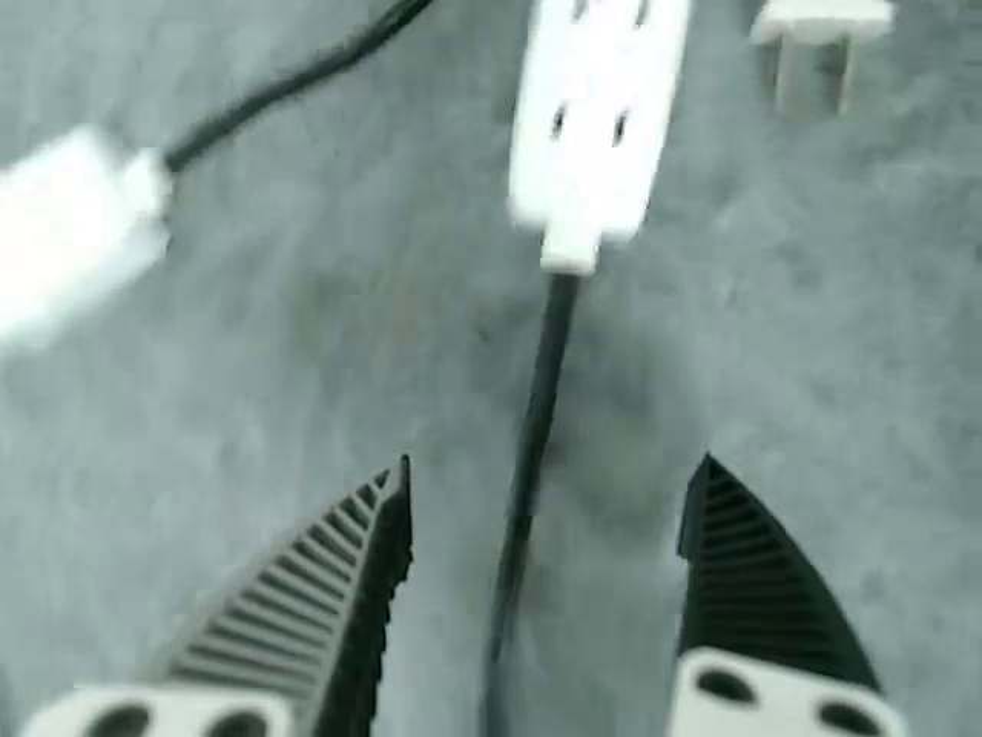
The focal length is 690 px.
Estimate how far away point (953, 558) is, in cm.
14.1
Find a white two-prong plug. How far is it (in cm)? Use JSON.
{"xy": [83, 229], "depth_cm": 16.7}
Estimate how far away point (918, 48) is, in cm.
14.6
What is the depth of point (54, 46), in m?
0.191
